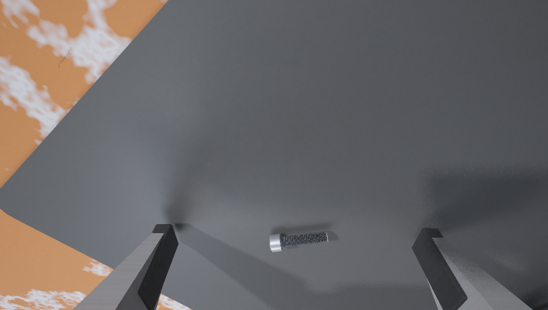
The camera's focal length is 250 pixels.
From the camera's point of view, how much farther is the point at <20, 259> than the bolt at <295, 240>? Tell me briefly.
By about 28 millimeters.
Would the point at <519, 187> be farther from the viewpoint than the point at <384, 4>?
yes
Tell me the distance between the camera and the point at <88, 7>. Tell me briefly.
Estimated at 68 millimeters.
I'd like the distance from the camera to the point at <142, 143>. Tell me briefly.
Somewhere near 89 millimeters.
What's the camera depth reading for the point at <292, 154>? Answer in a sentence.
The camera is 91 millimeters from the point at <292, 154>.
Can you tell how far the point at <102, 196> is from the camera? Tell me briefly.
105 millimeters, roughly.
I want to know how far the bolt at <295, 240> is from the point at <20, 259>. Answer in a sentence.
I get 158 millimeters.
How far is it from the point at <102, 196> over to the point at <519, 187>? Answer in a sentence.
That's roughly 171 millimeters.
